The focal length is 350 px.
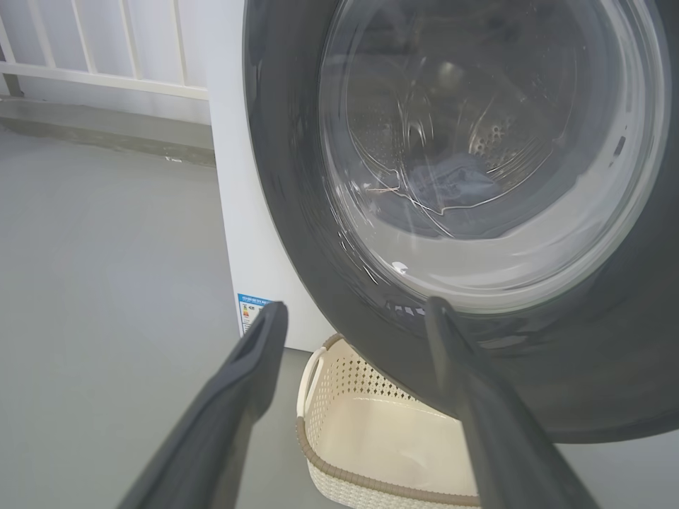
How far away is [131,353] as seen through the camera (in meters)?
0.611

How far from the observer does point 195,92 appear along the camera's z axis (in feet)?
3.379

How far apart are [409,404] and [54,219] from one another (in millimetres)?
932

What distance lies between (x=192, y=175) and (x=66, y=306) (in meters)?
0.522

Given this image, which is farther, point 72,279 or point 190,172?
point 190,172

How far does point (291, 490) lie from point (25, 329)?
0.546m

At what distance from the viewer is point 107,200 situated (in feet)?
3.129

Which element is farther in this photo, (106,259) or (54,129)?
(54,129)

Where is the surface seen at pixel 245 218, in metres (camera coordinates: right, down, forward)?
(-0.126, -0.050, 0.480)

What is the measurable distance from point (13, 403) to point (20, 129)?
3.530 feet

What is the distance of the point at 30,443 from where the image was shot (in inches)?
18.88

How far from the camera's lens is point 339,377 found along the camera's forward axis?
1.778 feet

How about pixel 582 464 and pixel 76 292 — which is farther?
pixel 76 292

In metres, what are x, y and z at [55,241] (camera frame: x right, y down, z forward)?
(-0.645, -0.030, 0.817)

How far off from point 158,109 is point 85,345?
2.904 feet

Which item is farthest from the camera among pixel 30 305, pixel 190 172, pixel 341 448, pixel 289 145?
pixel 190 172

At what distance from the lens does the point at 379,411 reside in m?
0.564

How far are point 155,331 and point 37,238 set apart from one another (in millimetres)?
434

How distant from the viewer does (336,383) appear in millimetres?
545

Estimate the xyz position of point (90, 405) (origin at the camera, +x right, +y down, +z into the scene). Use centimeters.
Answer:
(-36.8, 22.4, 53.3)

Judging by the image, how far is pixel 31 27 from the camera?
1.069m

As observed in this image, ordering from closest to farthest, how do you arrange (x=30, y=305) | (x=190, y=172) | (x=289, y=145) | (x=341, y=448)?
1. (x=289, y=145)
2. (x=341, y=448)
3. (x=30, y=305)
4. (x=190, y=172)

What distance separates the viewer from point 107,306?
690 mm
